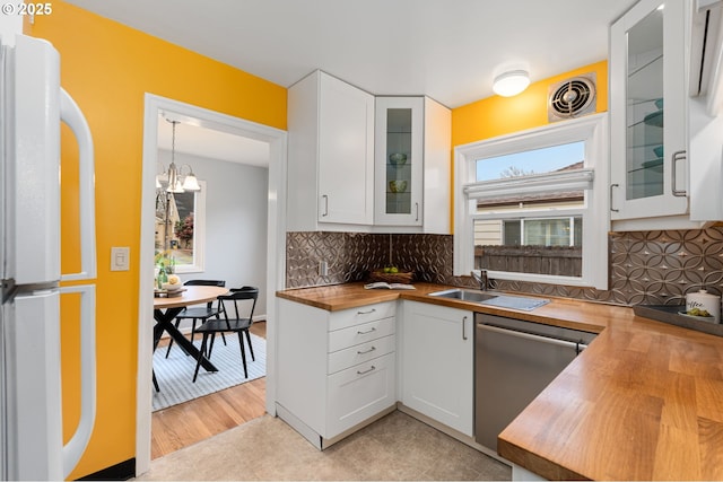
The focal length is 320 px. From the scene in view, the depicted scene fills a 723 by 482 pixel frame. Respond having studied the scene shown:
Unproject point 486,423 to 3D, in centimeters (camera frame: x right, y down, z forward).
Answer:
(73, 107, 188)

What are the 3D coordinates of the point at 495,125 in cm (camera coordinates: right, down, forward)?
(104, -89, 248)

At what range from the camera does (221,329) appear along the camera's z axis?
296 centimetres

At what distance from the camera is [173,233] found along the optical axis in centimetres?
439

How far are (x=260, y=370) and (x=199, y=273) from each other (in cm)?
206

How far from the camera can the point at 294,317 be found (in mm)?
2193

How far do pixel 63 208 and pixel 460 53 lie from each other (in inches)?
89.5

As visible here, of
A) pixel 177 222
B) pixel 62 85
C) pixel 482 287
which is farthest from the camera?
pixel 177 222

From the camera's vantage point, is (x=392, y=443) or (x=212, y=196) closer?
(x=392, y=443)

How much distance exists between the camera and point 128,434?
1.71 metres

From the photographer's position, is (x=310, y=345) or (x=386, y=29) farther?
(x=310, y=345)

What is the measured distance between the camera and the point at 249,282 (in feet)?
16.5

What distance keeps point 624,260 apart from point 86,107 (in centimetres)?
307

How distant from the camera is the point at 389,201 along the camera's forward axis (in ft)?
8.40

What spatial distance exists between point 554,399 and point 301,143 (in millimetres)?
2056

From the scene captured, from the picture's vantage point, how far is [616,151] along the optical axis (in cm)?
155

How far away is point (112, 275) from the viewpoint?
65.8 inches

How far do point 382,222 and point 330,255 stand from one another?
0.55 meters

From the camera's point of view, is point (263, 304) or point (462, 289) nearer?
point (462, 289)

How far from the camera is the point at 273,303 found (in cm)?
236

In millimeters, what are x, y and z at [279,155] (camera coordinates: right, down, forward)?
(-603, -632, 2357)

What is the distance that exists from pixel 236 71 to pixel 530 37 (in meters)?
1.80

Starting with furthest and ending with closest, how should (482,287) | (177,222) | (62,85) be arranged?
(177,222)
(482,287)
(62,85)
